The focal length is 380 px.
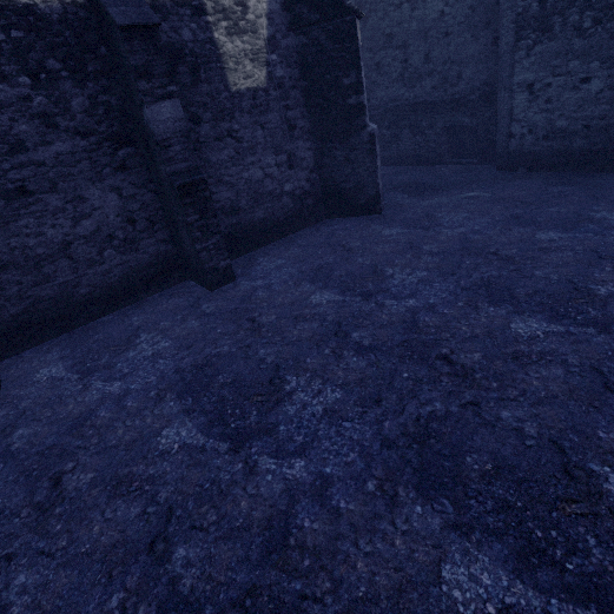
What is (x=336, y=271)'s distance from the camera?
7709mm

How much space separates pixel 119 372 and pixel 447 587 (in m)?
5.17

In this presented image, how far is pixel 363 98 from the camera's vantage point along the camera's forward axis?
8.98 m

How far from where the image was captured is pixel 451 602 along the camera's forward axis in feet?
8.89

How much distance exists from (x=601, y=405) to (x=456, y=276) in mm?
3224

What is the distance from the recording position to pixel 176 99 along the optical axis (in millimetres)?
6612

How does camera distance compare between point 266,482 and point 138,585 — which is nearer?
point 138,585

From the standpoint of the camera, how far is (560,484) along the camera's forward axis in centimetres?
320

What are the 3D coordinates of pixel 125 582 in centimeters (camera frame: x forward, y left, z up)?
(332, 148, -224)

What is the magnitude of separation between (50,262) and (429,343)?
22.5 ft

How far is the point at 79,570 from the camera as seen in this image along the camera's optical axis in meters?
3.49

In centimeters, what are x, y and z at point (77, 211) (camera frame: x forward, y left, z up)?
(715, 430, 182)

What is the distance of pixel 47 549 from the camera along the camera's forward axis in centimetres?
373

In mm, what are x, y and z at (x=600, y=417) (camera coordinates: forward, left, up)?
(3644, -2866, -1067)

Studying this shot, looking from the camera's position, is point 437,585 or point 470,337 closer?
point 437,585

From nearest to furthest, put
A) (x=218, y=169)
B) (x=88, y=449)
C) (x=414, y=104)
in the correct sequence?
(x=88, y=449) → (x=218, y=169) → (x=414, y=104)

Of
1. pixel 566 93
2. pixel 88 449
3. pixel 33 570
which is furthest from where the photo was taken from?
pixel 566 93

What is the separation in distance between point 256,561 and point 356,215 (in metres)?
8.99

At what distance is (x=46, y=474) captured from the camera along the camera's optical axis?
454 cm

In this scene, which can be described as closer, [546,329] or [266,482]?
[266,482]

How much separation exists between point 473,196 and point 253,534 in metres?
9.98

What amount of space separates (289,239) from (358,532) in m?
7.75

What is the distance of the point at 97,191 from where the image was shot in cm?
725
